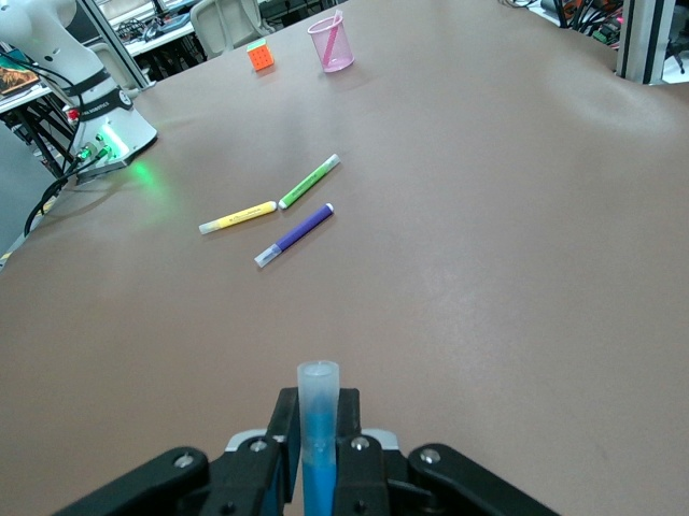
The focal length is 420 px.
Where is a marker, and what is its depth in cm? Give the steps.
Position in the image: (324, 212)
Opposite edges: (257, 263), (332, 206)
Size in pixels = √((332 - 257)² + (263 - 206)²) = 94 px
Real size ≈ 13.1 cm
Depth = focal length · real size / size in pixels = 420 · 13.1 / 94 = 58.5 cm
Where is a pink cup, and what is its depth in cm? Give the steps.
Position in the image: (328, 37)
Opposite edges: (316, 50), (345, 38)
Size in pixels = √((345 - 316)² + (50 - 38)²) = 31 px
Real size ≈ 7.4 cm
Depth = focal length · real size / size in pixels = 420 · 7.4 / 31 = 100.3 cm
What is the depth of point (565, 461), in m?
0.289
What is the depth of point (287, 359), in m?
0.435
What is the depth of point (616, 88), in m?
0.586
